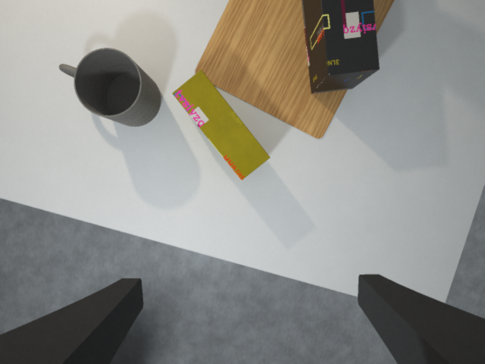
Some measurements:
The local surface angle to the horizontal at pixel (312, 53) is 90 degrees.
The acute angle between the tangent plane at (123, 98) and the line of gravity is 90 degrees.
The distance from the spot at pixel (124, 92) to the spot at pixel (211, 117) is 16.1 cm.
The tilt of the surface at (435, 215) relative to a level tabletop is 0 degrees.
